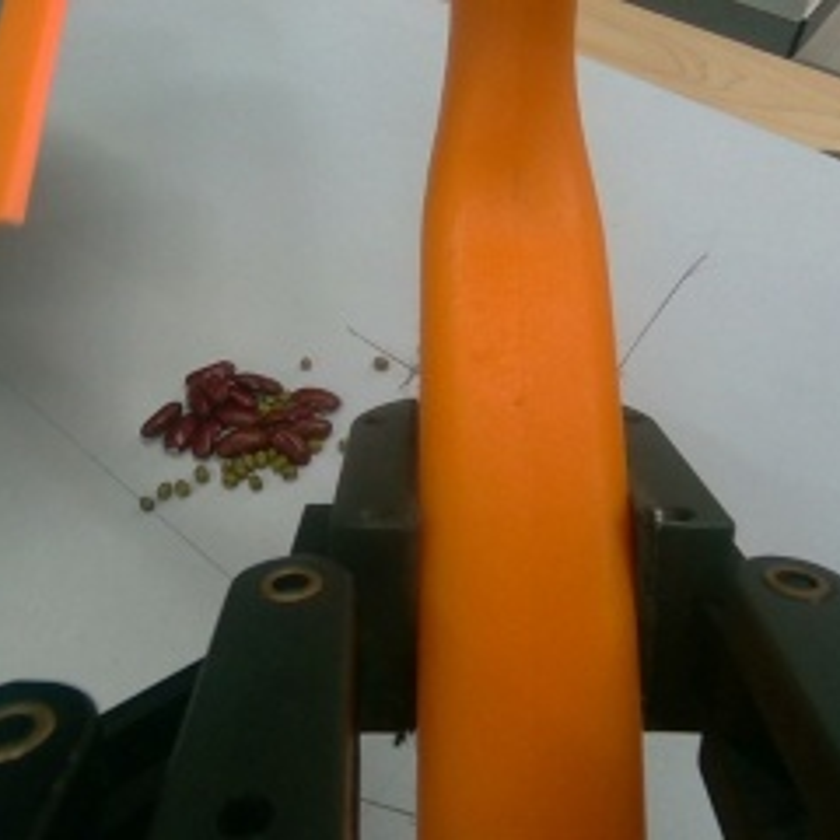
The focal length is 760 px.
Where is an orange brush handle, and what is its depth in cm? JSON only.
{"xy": [530, 684], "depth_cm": 7.6}
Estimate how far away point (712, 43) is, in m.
0.426
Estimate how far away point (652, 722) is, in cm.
8.2
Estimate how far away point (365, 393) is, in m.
0.256
